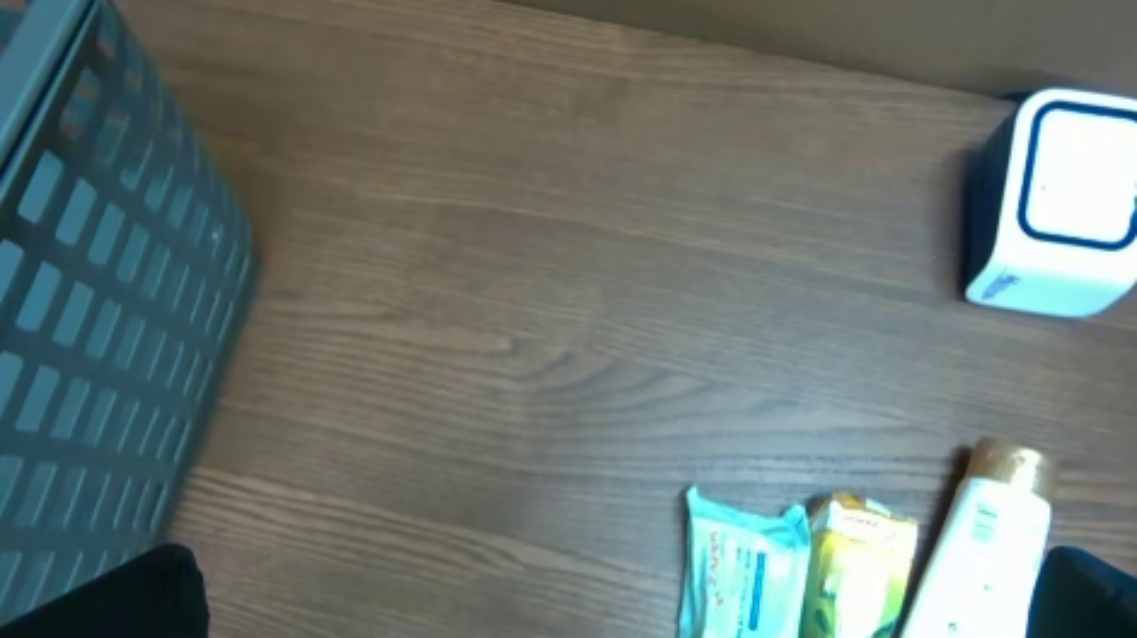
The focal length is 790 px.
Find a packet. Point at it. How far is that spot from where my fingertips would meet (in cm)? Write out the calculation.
Where the fingertips would meet: pixel (594, 592), depth ≈ 9.5 cm
Packet: pixel (748, 549), depth ≈ 44.6 cm
Ahead = object depth - fingertip depth = 44.6 - 9.5 = 35.1 cm
Right of the fingertips ≈ 8.4 cm
Down from the fingertips ≈ 10.0 cm
Distance = √(ahead² + right² + down²) = √(35.1² + 8.4² + 10.0²) = 37.5 cm
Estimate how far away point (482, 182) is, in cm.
55.0
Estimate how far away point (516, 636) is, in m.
0.46
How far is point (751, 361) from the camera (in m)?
0.51
